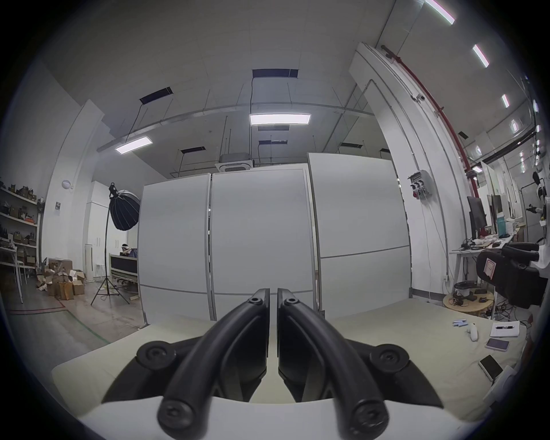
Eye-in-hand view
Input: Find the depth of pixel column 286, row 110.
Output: ~381.4 centimetres
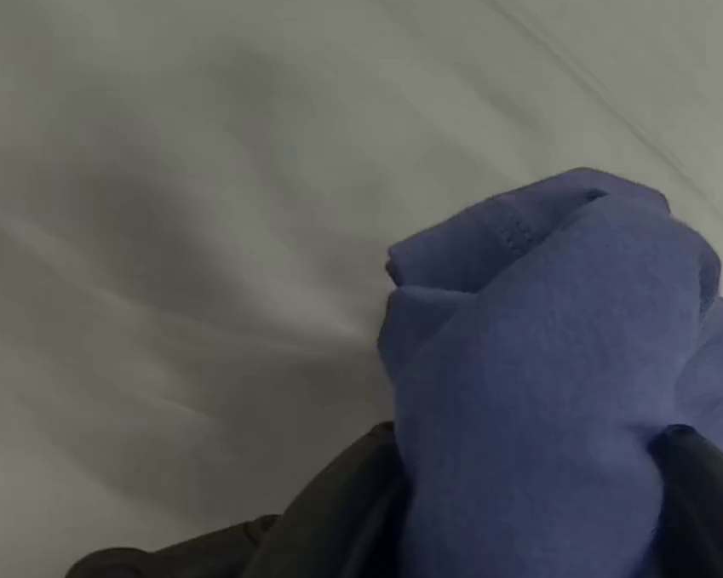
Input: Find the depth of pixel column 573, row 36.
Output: ~16.3 centimetres
